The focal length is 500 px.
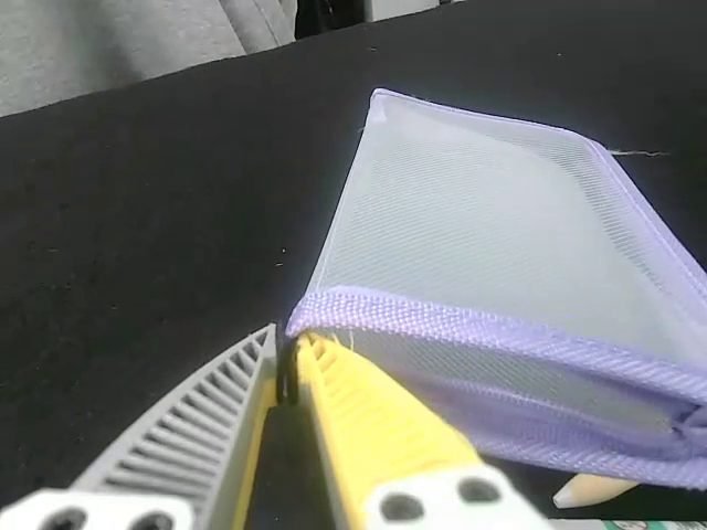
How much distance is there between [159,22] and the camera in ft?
1.80

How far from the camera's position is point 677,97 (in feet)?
1.13

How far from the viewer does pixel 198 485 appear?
8.3 cm

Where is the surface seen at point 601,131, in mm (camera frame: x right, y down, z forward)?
(167, -87, 338)

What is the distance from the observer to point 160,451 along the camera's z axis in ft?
0.29

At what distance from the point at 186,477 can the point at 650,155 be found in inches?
12.94

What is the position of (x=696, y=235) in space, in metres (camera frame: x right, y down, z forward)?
(0.179, -0.013, 0.261)

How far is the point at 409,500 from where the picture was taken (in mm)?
77

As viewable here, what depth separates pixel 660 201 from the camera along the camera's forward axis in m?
0.28

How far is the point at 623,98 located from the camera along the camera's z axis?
0.36 m

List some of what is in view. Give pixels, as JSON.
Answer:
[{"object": "mesh panel", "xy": [497, 232]}]

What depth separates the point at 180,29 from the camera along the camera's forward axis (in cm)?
55.5
